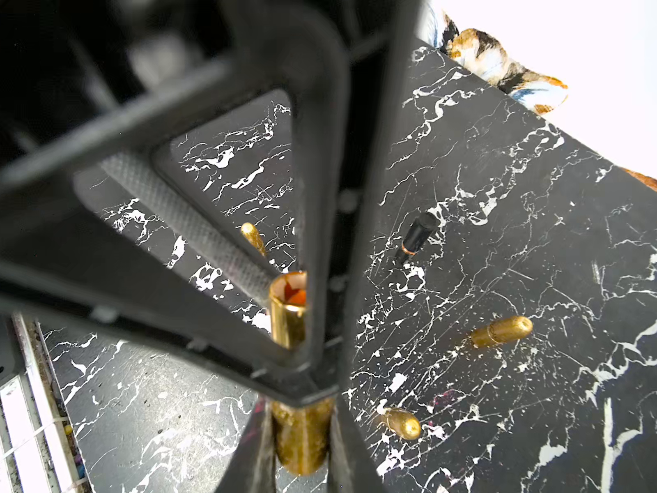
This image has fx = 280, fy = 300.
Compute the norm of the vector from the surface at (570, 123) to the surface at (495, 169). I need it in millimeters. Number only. 158
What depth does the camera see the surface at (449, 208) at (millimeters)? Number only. 376
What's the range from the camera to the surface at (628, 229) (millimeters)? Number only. 373
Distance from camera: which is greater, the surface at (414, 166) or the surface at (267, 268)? surface at (414, 166)
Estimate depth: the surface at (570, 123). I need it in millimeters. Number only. 450
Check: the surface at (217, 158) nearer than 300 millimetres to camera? nope
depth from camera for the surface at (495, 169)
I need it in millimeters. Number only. 404
